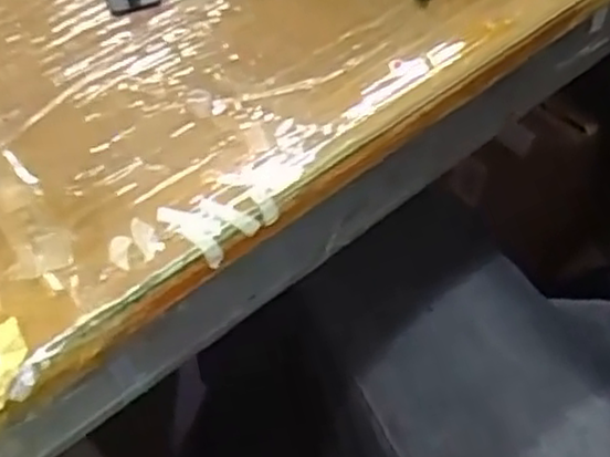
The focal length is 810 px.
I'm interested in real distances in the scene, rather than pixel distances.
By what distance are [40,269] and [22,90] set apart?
0.240 feet

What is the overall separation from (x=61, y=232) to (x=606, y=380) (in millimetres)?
325

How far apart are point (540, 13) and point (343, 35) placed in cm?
7.7

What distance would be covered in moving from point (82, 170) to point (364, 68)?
106 millimetres

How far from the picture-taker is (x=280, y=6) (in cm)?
30.5

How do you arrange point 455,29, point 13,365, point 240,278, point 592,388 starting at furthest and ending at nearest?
point 592,388
point 455,29
point 240,278
point 13,365

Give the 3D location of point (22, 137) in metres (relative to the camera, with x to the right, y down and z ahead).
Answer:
(-0.093, -0.030, 0.259)

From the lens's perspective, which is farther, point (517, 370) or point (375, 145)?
point (517, 370)

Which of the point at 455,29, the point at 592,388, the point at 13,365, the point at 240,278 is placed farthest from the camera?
the point at 592,388

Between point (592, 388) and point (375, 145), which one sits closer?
point (375, 145)

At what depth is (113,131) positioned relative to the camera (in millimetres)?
261

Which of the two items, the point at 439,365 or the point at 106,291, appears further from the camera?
the point at 439,365

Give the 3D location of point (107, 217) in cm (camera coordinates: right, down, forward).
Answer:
(-6.0, -0.3, 24.1)

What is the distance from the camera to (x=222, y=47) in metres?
0.286

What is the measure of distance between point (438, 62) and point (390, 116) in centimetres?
3.2

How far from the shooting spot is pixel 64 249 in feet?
0.770

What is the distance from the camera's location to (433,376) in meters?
0.444

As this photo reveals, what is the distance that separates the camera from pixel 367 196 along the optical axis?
0.972ft

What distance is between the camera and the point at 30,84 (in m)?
0.271

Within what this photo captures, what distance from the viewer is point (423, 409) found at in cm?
43.9

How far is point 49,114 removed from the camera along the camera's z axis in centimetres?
26.4

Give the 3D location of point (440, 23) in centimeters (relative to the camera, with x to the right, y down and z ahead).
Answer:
(5.0, -7.6, 30.2)

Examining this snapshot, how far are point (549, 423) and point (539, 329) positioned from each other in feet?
0.182
